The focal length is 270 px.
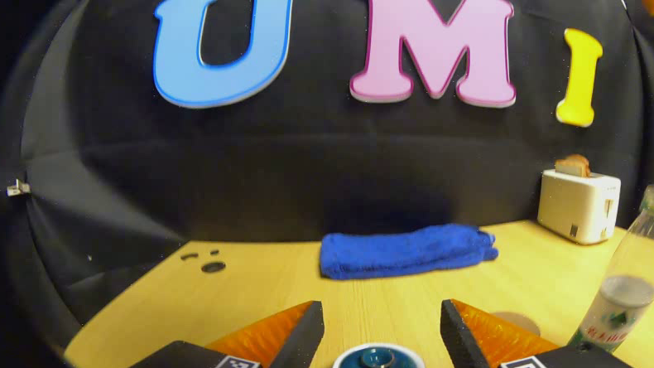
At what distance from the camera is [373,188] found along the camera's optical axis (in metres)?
0.51

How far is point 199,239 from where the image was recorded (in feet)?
1.93

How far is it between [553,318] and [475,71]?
49.9 cm

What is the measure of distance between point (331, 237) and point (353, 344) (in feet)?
0.99

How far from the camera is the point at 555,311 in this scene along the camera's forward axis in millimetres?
215

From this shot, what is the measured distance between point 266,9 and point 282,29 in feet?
0.21

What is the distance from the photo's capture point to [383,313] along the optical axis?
321 mm

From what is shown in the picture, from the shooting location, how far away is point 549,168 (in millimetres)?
473

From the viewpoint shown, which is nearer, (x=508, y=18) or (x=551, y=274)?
(x=551, y=274)

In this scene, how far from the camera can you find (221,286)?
1.351 ft

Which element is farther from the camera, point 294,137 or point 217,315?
point 294,137

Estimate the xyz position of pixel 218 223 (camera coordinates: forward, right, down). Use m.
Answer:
(0.561, -0.248, 0.098)

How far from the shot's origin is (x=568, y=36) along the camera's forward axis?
0.34m

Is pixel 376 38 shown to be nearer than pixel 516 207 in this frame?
Yes

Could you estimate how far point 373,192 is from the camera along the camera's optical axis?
1.686 ft

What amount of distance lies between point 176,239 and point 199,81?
0.43 meters

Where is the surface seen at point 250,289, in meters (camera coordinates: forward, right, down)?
(0.405, -0.137, 0.199)

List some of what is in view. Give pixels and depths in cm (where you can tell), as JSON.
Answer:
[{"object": "label", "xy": [612, 318]}, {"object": "round brown coaster", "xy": [514, 321]}, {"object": "pale wooden table", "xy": [262, 288], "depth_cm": 41.2}, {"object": "folded blue towel", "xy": [406, 252], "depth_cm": 46.0}]
